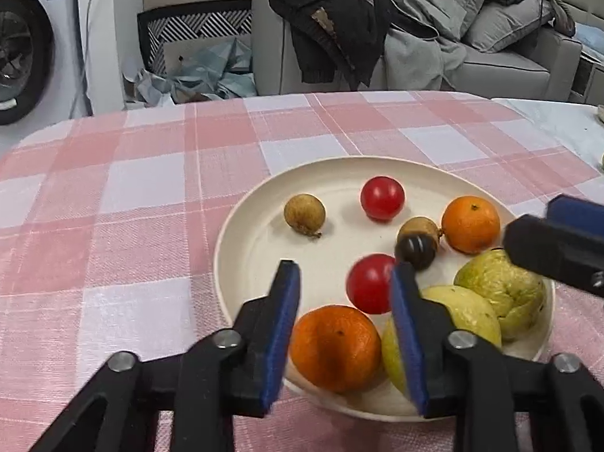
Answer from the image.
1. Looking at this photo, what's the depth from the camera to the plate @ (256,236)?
21.1 centimeters.
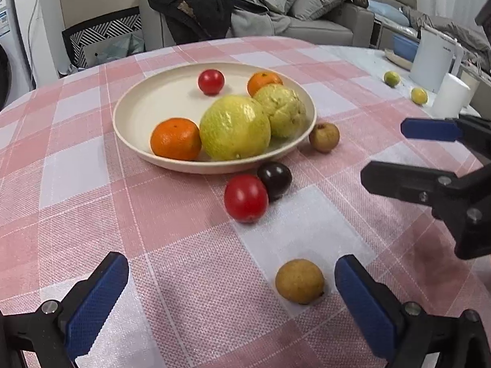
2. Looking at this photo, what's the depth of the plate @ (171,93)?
27.5 centimeters.
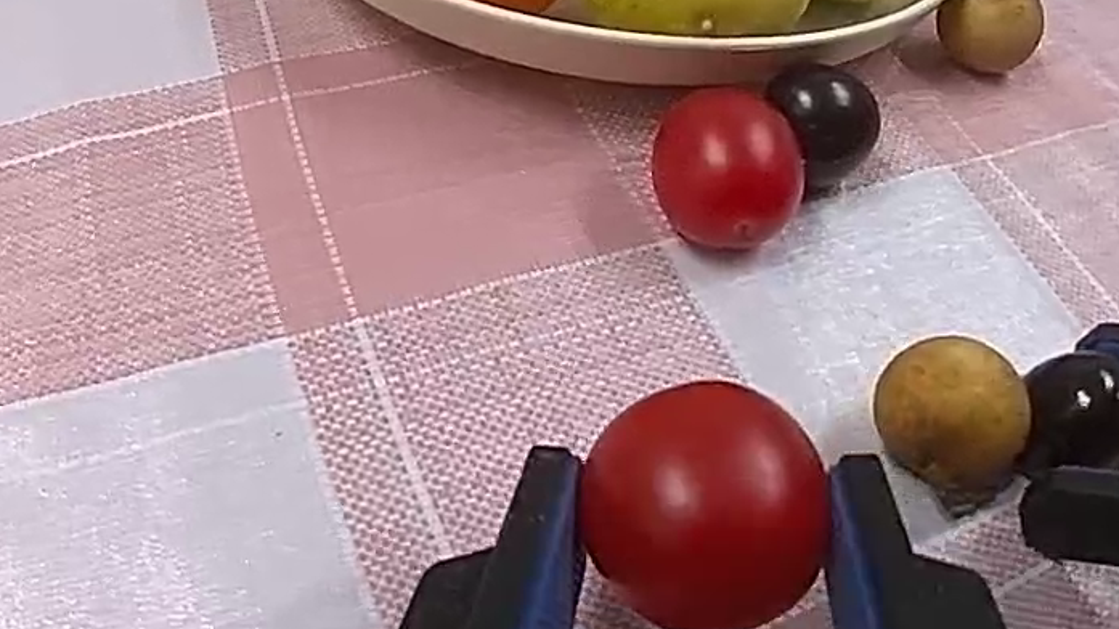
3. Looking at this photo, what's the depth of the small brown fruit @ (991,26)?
24.0 centimeters.
